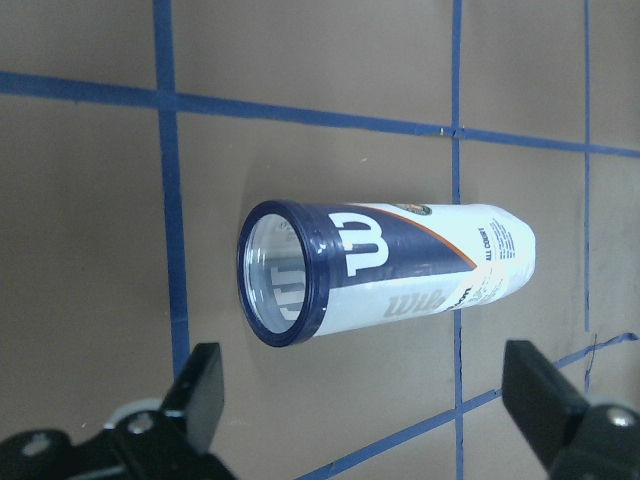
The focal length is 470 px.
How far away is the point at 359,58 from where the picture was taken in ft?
0.95

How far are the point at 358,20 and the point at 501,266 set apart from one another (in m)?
0.17

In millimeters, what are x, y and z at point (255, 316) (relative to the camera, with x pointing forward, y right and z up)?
(233, -36, -39)

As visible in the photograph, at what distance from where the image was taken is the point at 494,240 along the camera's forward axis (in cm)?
28.6

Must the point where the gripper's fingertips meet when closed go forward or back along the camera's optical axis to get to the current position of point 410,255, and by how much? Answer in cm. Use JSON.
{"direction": "forward", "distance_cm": 7.3}

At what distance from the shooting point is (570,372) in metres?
0.57

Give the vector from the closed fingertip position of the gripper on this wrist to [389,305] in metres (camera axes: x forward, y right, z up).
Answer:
(0.070, 0.018, 0.006)

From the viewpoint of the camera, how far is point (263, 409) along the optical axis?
0.25 meters

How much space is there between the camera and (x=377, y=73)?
0.988ft

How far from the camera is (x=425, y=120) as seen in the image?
1.115 feet

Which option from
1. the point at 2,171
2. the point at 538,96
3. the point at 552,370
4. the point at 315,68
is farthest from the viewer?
the point at 538,96

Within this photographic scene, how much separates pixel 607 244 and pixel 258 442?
0.59 metres

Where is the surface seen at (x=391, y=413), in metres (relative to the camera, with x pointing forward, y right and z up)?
(0.329, 0.044, -0.123)

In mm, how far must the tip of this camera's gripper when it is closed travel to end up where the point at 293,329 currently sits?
56

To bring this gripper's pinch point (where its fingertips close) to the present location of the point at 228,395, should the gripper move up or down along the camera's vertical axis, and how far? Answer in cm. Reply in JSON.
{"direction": "down", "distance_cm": 4.0}

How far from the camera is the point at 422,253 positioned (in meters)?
0.24

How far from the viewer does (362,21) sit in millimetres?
289

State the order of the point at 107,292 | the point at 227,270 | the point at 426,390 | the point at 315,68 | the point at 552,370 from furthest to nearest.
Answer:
the point at 426,390
the point at 315,68
the point at 227,270
the point at 107,292
the point at 552,370

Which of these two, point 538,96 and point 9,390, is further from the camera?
point 538,96

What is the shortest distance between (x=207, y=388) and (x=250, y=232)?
11.3 cm

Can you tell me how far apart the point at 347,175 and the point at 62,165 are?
15.7cm

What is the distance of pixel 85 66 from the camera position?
183mm

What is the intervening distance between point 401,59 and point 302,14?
8.9cm

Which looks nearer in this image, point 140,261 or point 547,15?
point 140,261

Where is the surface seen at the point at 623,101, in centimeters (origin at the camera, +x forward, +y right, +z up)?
(66.8, 42.4, 19.7)

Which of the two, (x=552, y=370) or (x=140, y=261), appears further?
(x=140, y=261)

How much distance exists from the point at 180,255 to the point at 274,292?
0.170ft
